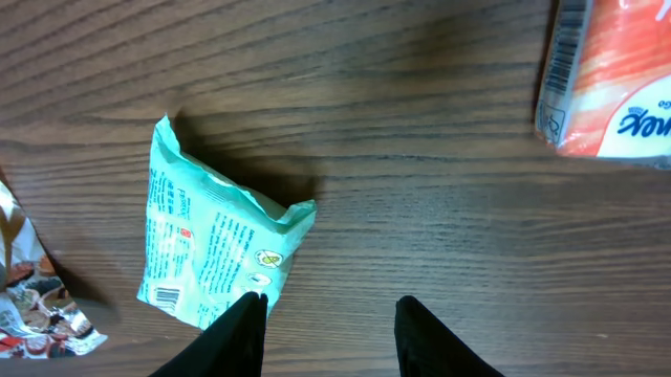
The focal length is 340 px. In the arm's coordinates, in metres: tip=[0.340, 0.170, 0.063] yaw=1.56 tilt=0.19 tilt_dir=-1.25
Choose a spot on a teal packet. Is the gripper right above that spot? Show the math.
Teal packet: pixel (215, 246)
Going straight down, the gripper lands at: (361, 193)
Gap right in the picture ~ -0.062 m
Gap up in the picture ~ -0.019 m
Picture right, in the arm's axes = (cos(yaw), sin(yaw)) = (cos(1.56), sin(1.56)) = (0.011, 1.000)
Picture up, in the arm's axes = (-sin(yaw), cos(yaw)) = (-1.000, 0.011)
Move = gap right * picture right + gap up * picture up = -0.062 * (0.011, 1.000) + (-0.019) * (-1.000, 0.011) = (0.018, -0.062) m
Target = tip + move = (0.340, 0.170) + (0.018, -0.062) = (0.358, 0.108) m
Length of the move = sqrt(0.018**2 + (-0.062)**2) = 0.065 m
Lined up (within 0.02 m)? 0.065 >= 0.02, so no
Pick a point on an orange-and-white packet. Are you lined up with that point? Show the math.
Orange-and-white packet: pixel (614, 85)
Going straight down, the gripper lands at: (361, 193)
Gap right in the picture ~ 0.071 m
Gap up in the picture ~ 0.057 m
Picture right, in the arm's axes = (cos(yaw), sin(yaw)) = (cos(1.56), sin(1.56)) = (0.011, 1.000)
Picture up, in the arm's axes = (-sin(yaw), cos(yaw)) = (-1.000, 0.011)
Move = gap right * picture right + gap up * picture up = 0.071 * (0.011, 1.000) + 0.057 * (-1.000, 0.011) = (-0.056, 0.072) m
Target = tip + move = (0.340, 0.170) + (-0.056, 0.072) = (0.284, 0.242) m
Length of the move = sqrt((-0.056)**2 + 0.072**2) = 0.091 m
Lined up (within 0.02 m)? 0.091 >= 0.02, so no
